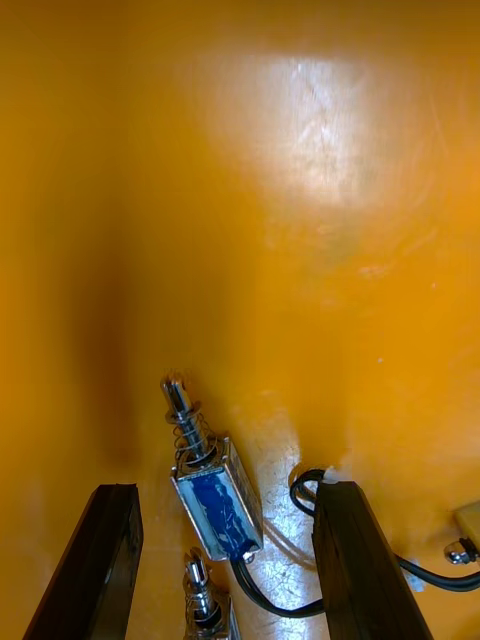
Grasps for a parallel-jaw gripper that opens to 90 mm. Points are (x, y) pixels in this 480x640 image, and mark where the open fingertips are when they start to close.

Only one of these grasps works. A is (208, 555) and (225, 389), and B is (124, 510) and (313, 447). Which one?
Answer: B

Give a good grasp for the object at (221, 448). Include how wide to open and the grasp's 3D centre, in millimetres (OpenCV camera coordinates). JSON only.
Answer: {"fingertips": [[166, 528], [295, 490]], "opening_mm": 39, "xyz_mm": [0, 57, 111]}

